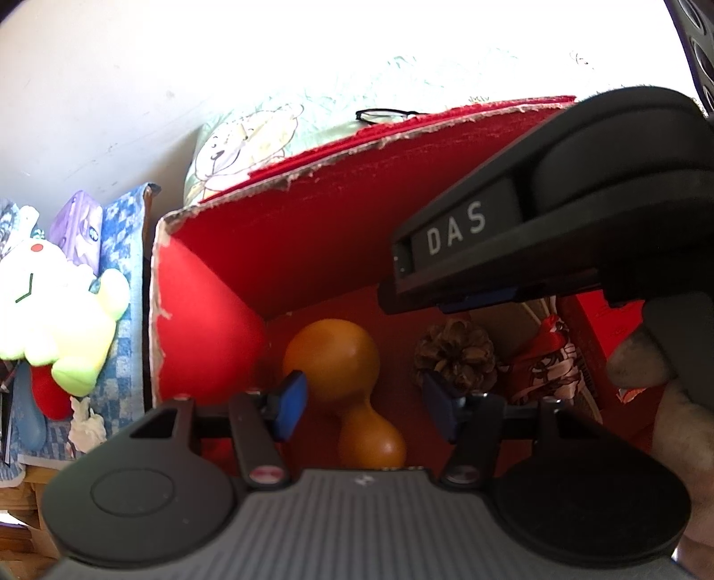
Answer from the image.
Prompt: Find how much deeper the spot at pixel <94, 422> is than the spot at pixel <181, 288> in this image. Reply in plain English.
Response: Depth difference is 91 millimetres.

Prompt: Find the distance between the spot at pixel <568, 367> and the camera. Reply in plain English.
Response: Estimated at 141 millimetres.

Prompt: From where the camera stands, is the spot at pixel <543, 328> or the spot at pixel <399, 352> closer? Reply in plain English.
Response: The spot at pixel <543, 328> is closer.

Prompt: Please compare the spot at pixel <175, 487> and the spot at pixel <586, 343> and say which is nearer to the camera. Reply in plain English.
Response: the spot at pixel <175, 487>

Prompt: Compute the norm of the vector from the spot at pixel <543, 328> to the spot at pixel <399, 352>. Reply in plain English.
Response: 84 millimetres or so.

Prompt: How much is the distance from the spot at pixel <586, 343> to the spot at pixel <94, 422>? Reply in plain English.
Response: About 389 millimetres apart.

